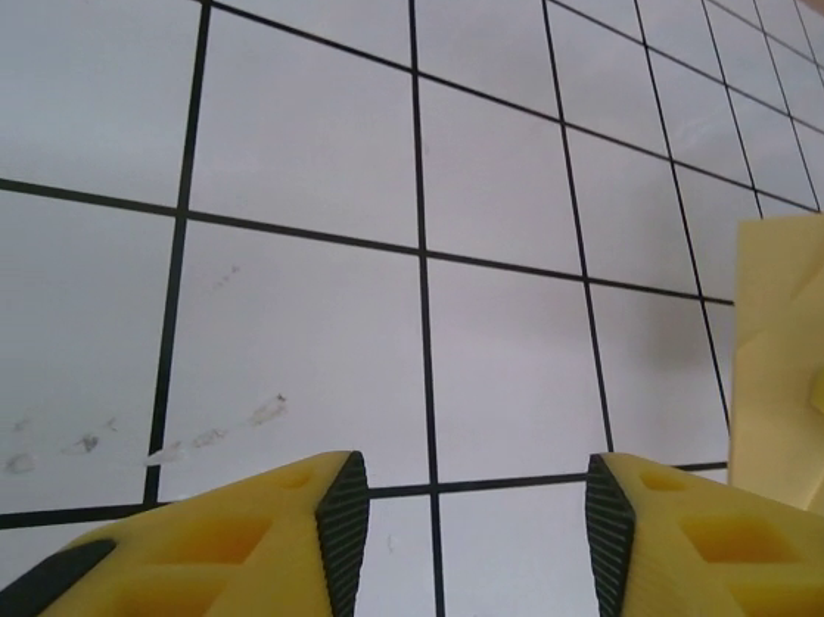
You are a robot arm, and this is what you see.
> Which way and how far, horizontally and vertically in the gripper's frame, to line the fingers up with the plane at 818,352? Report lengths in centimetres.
The gripper should go 13.7 centimetres to the right and 6.0 centimetres down.
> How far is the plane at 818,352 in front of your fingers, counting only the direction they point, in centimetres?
About 12.3 centimetres.
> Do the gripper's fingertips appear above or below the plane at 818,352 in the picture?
In the picture, the gripper's fingertips are below the plane at 818,352.
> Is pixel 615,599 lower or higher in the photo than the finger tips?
In the photo, pixel 615,599 appears lower than the finger tips.
